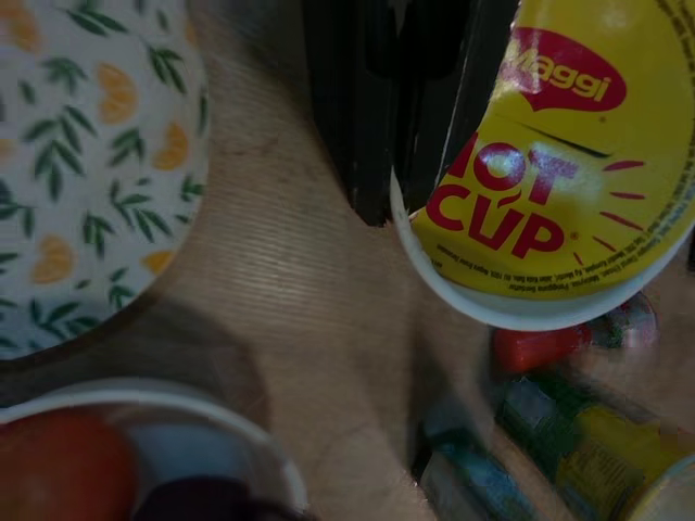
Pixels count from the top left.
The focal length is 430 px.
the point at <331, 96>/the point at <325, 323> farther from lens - the point at <325, 323>
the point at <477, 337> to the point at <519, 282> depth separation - 144 millimeters
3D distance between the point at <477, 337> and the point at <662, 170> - 163 millimeters
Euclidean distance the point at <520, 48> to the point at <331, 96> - 76 millimeters
